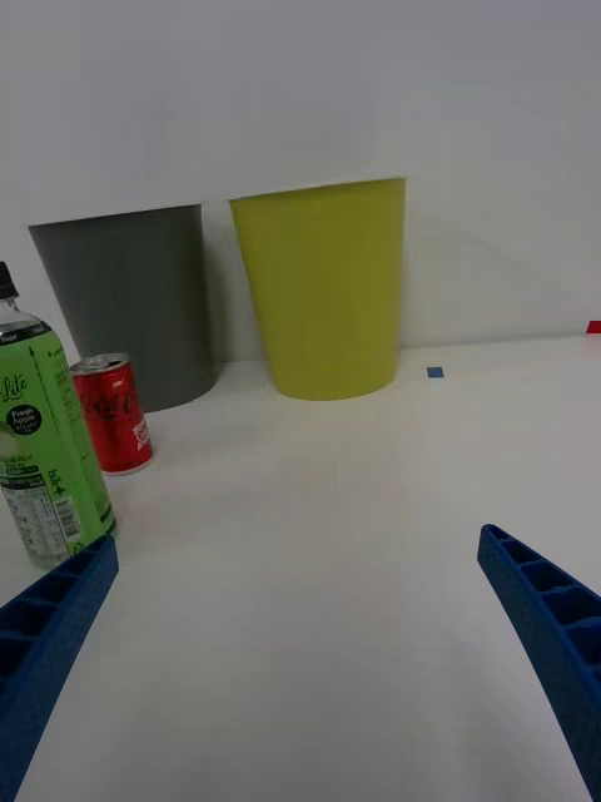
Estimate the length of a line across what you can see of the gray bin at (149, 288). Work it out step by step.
Real size ~ 16.3 cm
Opposite edges: (67, 321), (206, 304)
Size in pixels = sqrt((206 - 67)**2 + (321 - 304)**2) = 140 px
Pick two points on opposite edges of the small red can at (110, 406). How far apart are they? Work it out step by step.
Real size ~ 11.1 cm
Opposite edges: (97, 356), (128, 471)
Size in pixels = sqrt((128 - 97)**2 + (471 - 356)**2) = 119 px
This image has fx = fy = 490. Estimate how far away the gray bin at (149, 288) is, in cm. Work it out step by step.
Distance = focal length * real size / size in pixels = 490 * 16.3 / 140 = 57.0 cm
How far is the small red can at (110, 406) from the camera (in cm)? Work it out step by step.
Distance = focal length * real size / size in pixels = 490 * 11.1 / 119 = 45.7 cm
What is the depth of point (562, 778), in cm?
19.5
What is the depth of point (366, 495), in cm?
39.0
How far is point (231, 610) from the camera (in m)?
0.296
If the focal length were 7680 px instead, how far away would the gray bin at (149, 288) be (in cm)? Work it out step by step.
Distance = focal length * real size / size in pixels = 7680 * 16.3 / 140 = 894.2 cm
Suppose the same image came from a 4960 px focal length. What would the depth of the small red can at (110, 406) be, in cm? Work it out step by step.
Distance = focal length * real size / size in pixels = 4960 * 11.1 / 119 = 462.7 cm
